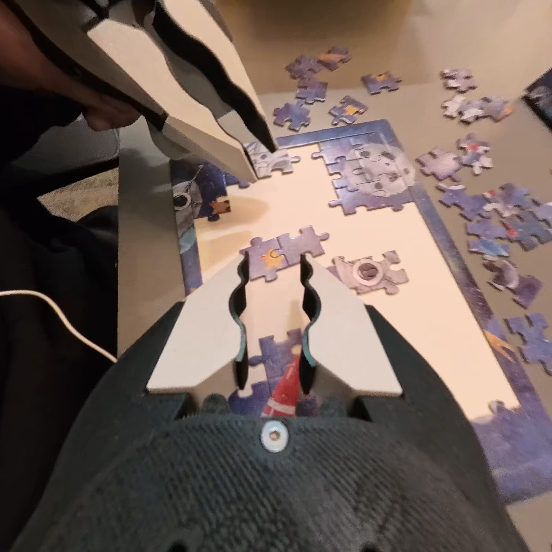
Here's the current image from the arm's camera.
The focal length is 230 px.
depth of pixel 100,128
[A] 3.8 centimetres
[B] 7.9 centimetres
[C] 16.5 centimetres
[C] 16.5 centimetres
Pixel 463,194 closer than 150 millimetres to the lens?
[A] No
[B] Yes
[A] No
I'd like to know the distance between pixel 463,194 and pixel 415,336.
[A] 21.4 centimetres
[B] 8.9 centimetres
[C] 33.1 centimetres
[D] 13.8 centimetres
[D] 13.8 centimetres
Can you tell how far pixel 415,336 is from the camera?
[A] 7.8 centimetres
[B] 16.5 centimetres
[B] 16.5 centimetres
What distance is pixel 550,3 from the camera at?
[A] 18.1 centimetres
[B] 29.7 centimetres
[B] 29.7 centimetres
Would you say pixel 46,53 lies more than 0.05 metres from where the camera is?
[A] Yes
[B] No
[A] Yes
